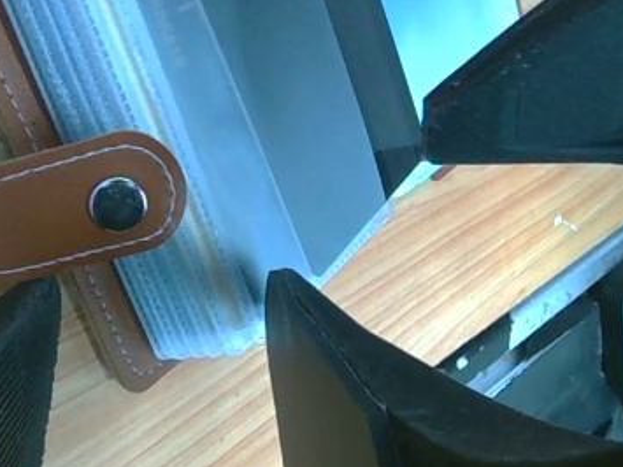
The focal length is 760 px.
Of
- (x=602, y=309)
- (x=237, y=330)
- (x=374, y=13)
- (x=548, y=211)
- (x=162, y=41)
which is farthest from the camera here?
(x=602, y=309)

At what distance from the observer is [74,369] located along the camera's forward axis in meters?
0.154

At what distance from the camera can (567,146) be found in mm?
132

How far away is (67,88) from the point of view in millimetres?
128

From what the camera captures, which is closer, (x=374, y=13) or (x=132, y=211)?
(x=132, y=211)

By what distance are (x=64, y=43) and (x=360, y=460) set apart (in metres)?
0.085

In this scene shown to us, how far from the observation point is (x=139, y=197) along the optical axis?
0.123 m

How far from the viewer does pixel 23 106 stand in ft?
0.422

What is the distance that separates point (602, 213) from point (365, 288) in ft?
0.397

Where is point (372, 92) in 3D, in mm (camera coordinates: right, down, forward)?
(13, -33, 179)

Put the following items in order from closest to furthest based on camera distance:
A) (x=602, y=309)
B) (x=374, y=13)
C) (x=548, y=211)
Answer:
1. (x=374, y=13)
2. (x=548, y=211)
3. (x=602, y=309)

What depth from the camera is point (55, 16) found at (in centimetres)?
12.2

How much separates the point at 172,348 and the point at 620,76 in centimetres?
9.3

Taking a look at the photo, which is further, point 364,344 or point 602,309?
point 602,309

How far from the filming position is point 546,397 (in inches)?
11.37

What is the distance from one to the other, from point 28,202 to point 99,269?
25 millimetres

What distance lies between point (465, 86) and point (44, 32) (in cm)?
7.1

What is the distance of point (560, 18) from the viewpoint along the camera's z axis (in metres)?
0.117

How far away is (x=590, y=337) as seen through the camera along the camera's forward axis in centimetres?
30.4

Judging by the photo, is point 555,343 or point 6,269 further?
point 555,343

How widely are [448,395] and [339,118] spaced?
0.091 meters

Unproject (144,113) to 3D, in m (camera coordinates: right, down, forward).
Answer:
(-0.029, -0.021, 0.129)

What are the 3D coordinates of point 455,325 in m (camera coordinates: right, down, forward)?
(0.042, 0.027, 0.244)
